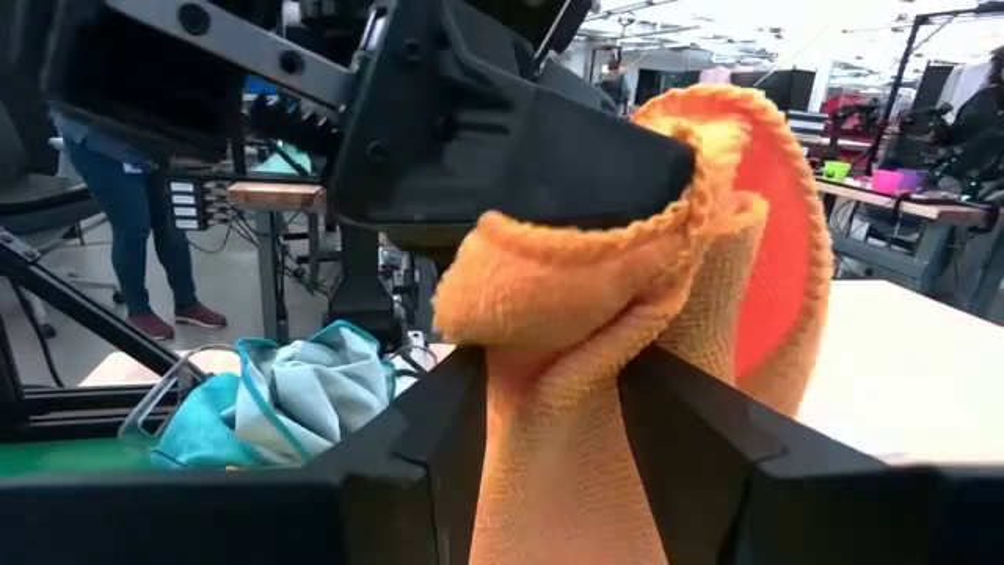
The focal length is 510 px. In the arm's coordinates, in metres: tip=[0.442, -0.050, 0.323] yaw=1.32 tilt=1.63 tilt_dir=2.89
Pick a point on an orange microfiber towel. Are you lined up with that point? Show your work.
Orange microfiber towel: pixel (702, 281)
Where the gripper would land if lowered vertically: (548, 369)
Offset right in the picture: about 0.025 m
Offset up in the picture: about -0.008 m (as if seen from straight overhead; perspective puts the point's pixel above the landing spot)
Picture right, in the arm's axes = (cos(yaw), sin(yaw)) = (cos(1.32), sin(1.32)) = (0.248, 0.969)
Picture up, in the arm's axes = (-sin(yaw), cos(yaw)) = (-0.969, 0.248)
Move = offset right * picture right + offset up * picture up = 0.025 * (0.248, 0.969) + (-0.008) * (-0.969, 0.248) = (0.014, 0.022) m
New position = tip + move = (0.442, -0.050) + (0.014, 0.022) = (0.456, -0.028) m
Length of the move = sqrt(0.014^2 + 0.022^2) = 0.026 m
Lined up (within 0.02 m)? 0.026 >= 0.02, so no
